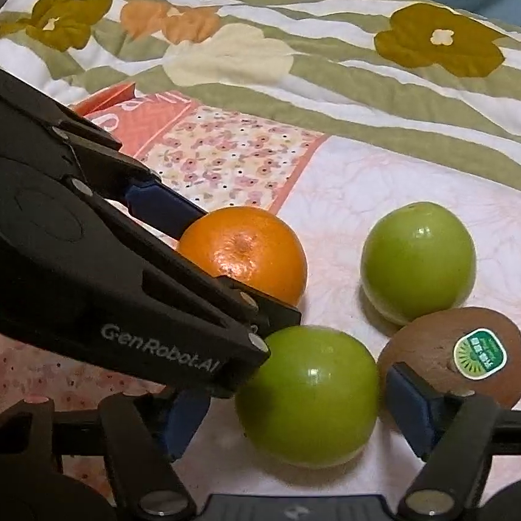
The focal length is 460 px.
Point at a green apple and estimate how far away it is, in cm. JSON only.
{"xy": [310, 404], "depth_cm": 12.1}
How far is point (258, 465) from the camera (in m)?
0.165
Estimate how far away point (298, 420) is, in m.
0.121
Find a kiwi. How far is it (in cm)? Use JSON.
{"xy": [465, 349], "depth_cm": 15.7}
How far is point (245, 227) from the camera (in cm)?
18.6
